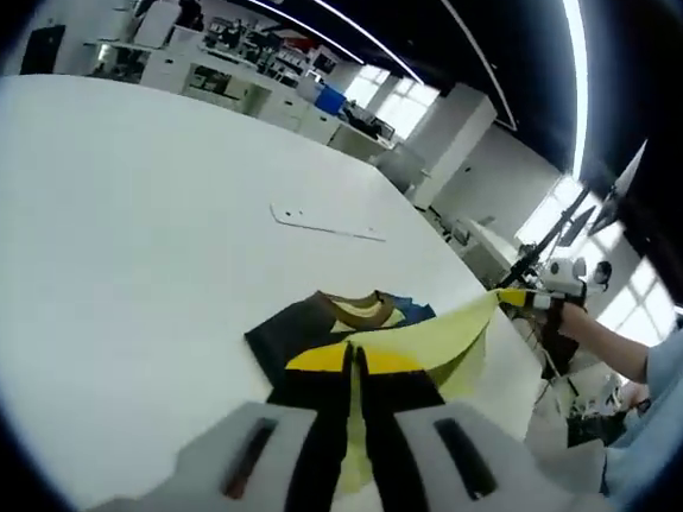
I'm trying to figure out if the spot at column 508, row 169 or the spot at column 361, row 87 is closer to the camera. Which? spot at column 508, row 169
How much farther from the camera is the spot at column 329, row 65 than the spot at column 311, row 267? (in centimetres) 349
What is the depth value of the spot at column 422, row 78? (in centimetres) 459
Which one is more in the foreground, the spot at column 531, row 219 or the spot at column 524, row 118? spot at column 524, row 118
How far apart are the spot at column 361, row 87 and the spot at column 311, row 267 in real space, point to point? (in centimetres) 726
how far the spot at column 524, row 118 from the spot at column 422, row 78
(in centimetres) 271
